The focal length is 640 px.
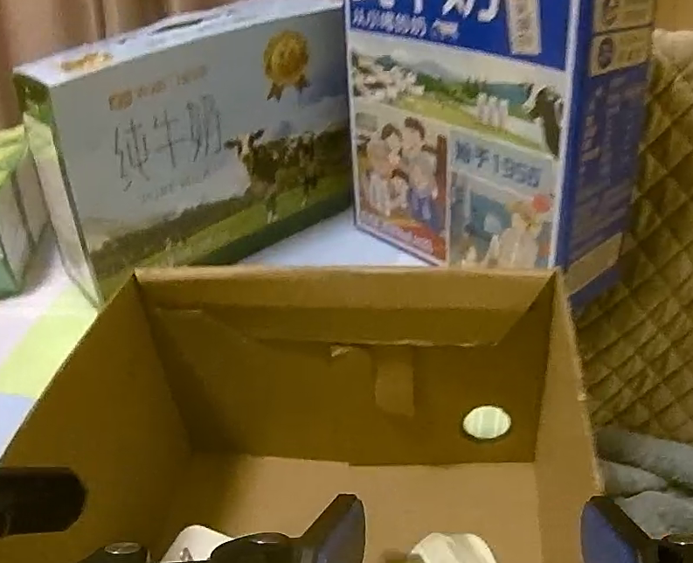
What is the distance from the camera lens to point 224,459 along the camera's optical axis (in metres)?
0.380

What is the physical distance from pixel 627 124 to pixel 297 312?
270mm

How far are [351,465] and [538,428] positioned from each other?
109 mm

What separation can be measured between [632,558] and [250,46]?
48.7 cm

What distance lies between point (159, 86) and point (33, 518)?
37.5 cm

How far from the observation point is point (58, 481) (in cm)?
16.5

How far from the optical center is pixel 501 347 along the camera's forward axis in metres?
0.307

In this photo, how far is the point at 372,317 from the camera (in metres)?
0.307

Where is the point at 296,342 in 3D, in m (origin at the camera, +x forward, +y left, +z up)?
(0.325, 0.025, -0.030)

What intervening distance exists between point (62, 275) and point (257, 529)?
0.367 meters

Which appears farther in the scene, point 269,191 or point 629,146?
point 269,191

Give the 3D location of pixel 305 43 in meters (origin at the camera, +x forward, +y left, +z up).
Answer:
(0.531, 0.040, 0.201)

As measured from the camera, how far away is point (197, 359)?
0.344 m

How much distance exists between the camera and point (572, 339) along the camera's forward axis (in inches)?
9.52

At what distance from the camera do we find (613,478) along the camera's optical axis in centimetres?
55.5

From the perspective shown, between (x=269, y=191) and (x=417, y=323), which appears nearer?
(x=417, y=323)

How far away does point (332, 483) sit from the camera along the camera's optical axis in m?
0.357

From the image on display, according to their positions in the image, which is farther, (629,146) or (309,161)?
(309,161)

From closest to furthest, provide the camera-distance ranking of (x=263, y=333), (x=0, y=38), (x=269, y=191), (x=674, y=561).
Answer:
1. (x=674, y=561)
2. (x=263, y=333)
3. (x=269, y=191)
4. (x=0, y=38)

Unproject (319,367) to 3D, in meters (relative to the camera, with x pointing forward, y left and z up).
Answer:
(0.331, 0.014, -0.043)

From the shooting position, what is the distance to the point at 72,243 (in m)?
0.505

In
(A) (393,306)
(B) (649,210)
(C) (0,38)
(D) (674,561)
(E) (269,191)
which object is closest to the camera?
(D) (674,561)

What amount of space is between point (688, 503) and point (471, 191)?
35.6 cm
